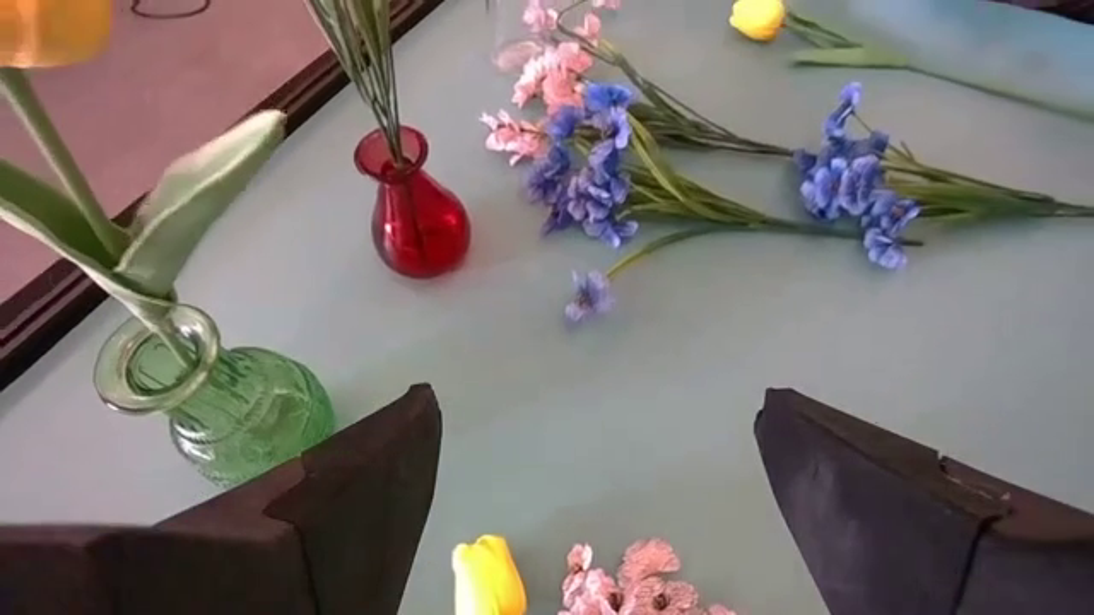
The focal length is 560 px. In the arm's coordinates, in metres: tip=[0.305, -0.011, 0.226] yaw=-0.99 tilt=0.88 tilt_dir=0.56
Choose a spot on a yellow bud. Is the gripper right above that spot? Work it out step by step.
Yellow bud: pixel (488, 578)
Where the gripper would land: (562, 554)
Error right in the image: about -0.038 m
Error up in the image: about -0.014 m
Image right, in the arm's axes = (cos(yaw), sin(yaw)) = (cos(-0.99), sin(-0.99)) = (0.549, -0.836)
Image up, in the arm's axes = (-sin(yaw), cos(yaw)) = (0.836, 0.549)
Move = error right * image right + error up * image up = -0.038 * (0.549, -0.836) + (-0.014) * (0.836, 0.549) = (-0.033, 0.024) m
Target = tip + move = (0.305, -0.011) + (-0.033, 0.024) = (0.272, 0.013) m
Length of the move = sqrt((-0.033)^2 + 0.024^2) = 0.041 m
Lined up (within 0.02 m)? 0.041 >= 0.02, so no
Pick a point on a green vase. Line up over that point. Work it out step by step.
Green vase: pixel (245, 402)
Where the gripper would land: (562, 554)
Error right in the image: about -0.154 m
Error up in the image: about 0.058 m
Image right, in the arm's axes = (cos(yaw), sin(yaw)) = (cos(-0.99), sin(-0.99)) = (0.549, -0.836)
Image up, in the arm's axes = (-sin(yaw), cos(yaw)) = (0.836, 0.549)
Move = error right * image right + error up * image up = -0.154 * (0.549, -0.836) + 0.058 * (0.836, 0.549) = (-0.036, 0.161) m
Target = tip + move = (0.305, -0.011) + (-0.036, 0.161) = (0.269, 0.150) m
Length of the move = sqrt((-0.036)^2 + 0.161^2) = 0.165 m
Already lined up (within 0.02 m)? 0.165 >= 0.02, so no
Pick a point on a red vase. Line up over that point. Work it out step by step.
Red vase: pixel (419, 214)
Where the gripper would land: (562, 554)
Error right in the image: about -0.091 m
Error up in the image: about 0.195 m
Image right, in the arm's axes = (cos(yaw), sin(yaw)) = (cos(-0.99), sin(-0.99)) = (0.549, -0.836)
Image up, in the arm's axes = (-sin(yaw), cos(yaw)) = (0.836, 0.549)
Move = error right * image right + error up * image up = -0.091 * (0.549, -0.836) + 0.195 * (0.836, 0.549) = (0.113, 0.183) m
Target = tip + move = (0.305, -0.011) + (0.113, 0.183) = (0.418, 0.172) m
Length of the move = sqrt(0.113^2 + 0.183^2) = 0.215 m
Already lined up (within 0.02 m)? 0.215 >= 0.02, so no
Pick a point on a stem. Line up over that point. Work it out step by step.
Stem: pixel (108, 236)
Where the gripper would land: (562, 554)
Error right in the image: about -0.130 m
Error up in the image: about 0.054 m
Image right, in the arm's axes = (cos(yaw), sin(yaw)) = (cos(-0.99), sin(-0.99)) = (0.549, -0.836)
Image up, in the arm's axes = (-sin(yaw), cos(yaw)) = (0.836, 0.549)
Move = error right * image right + error up * image up = -0.130 * (0.549, -0.836) + 0.054 * (0.836, 0.549) = (-0.026, 0.138) m
Target = tip + move = (0.305, -0.011) + (-0.026, 0.138) = (0.279, 0.127) m
Length of the move = sqrt((-0.026)^2 + 0.138^2) = 0.140 m
Already lined up (within 0.02 m)? 0.140 >= 0.02, so no
